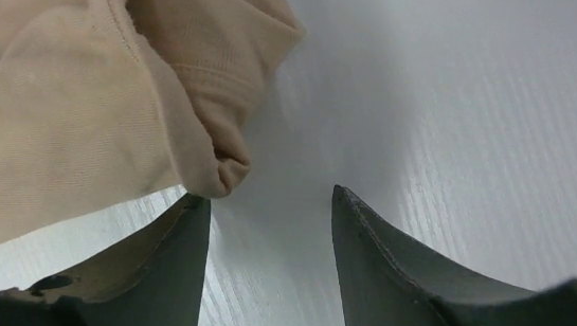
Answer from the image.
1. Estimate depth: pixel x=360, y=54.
Maybe 14 cm.
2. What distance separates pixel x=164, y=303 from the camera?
Maybe 9 cm.
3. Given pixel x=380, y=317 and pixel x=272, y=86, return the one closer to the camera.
Pixel x=380, y=317, I think.
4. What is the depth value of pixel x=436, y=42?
14 cm, roughly.
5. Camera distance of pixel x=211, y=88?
Around 14 cm.
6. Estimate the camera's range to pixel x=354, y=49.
Estimated at 14 cm.
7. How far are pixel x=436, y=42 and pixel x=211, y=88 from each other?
7 cm
